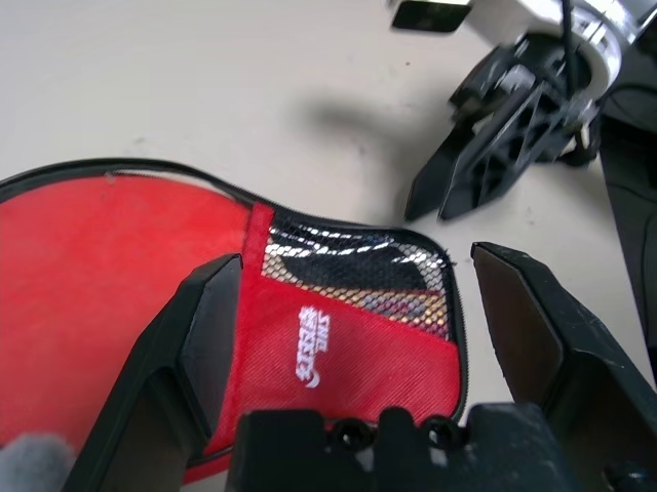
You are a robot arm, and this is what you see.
[request] From this vantage point, how far off is the point at x=35, y=438?
[reply] 14.9 cm
[request] Depth reading at the point at x=486, y=113?
[reply] 25.6 cm
[request] quick q: the point at x=326, y=218 under 13 cm from the cam? (yes/no)
[reply] no
[request] How far does the point at x=541, y=84 lie from the point of view of this shot?
[reply] 23.3 cm
[request] Farther one, the point at x=402, y=230 or the point at x=72, y=356?
[reply] the point at x=402, y=230
[request] At what distance from the camera does the point at x=47, y=426 appear?
[reply] 15.2 cm
